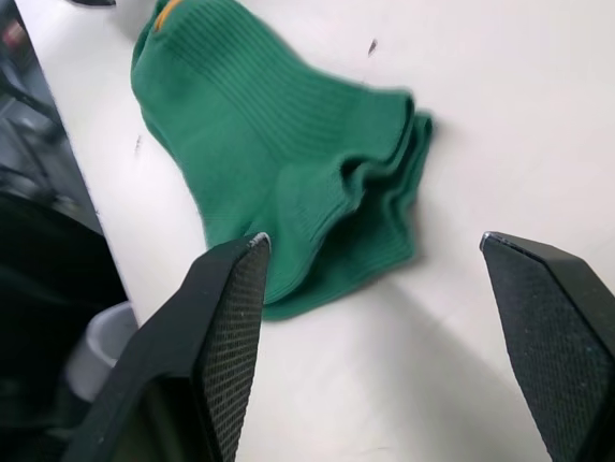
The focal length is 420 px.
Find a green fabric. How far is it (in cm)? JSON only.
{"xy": [304, 156], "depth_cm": 17.1}
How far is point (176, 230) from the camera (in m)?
0.19
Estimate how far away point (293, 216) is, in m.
0.15
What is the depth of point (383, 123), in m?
0.15
